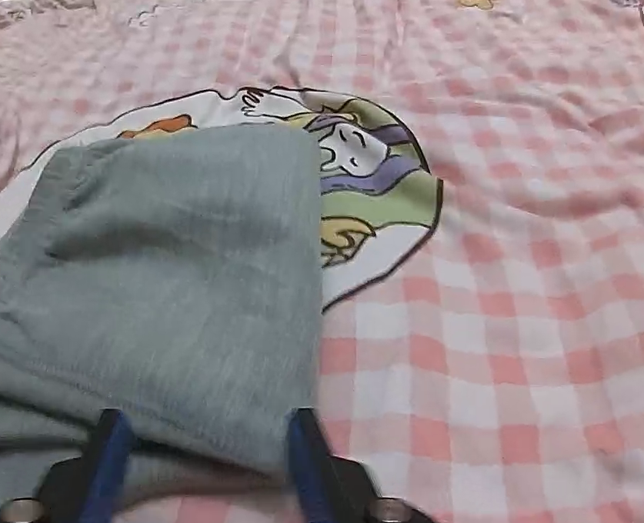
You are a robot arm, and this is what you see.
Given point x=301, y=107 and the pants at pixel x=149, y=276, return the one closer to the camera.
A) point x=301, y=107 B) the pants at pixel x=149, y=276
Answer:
B
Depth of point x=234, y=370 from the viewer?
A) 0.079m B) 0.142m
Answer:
B
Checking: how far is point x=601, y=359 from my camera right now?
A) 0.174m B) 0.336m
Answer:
A
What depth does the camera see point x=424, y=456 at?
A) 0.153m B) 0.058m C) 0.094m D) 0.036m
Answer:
A
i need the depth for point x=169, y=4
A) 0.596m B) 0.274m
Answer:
A
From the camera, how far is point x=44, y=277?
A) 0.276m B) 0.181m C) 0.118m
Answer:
B
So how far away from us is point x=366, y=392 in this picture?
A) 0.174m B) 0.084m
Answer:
A
